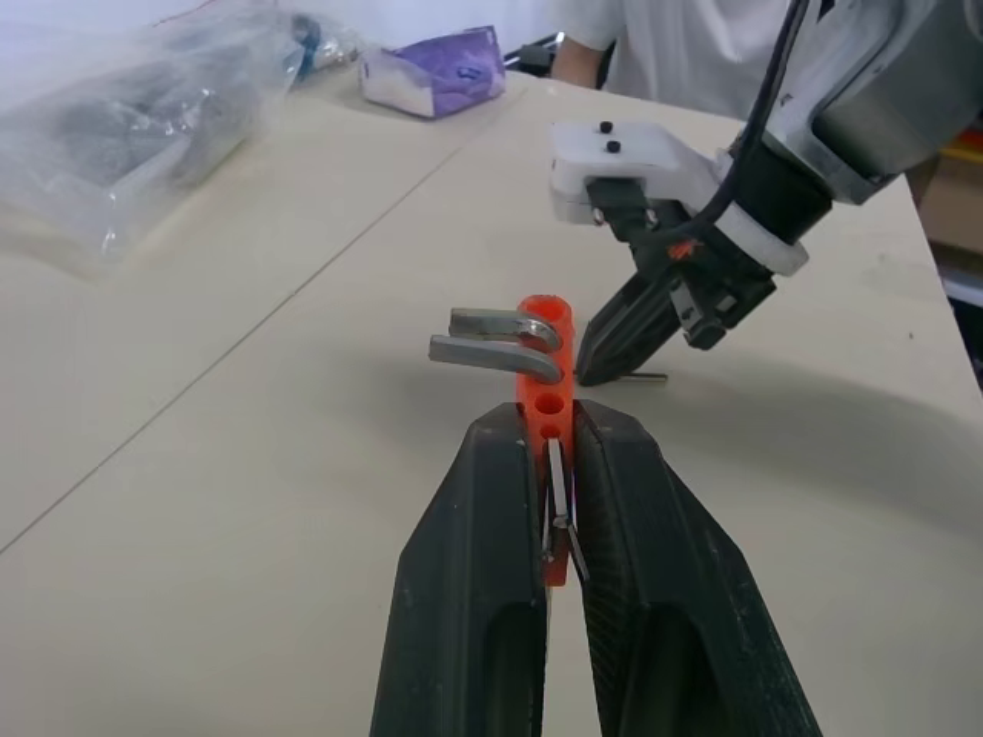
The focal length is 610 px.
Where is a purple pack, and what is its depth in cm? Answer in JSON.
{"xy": [435, 77], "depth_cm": 52.2}
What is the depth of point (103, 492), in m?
0.232
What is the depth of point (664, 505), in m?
0.068
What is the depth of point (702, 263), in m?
0.242
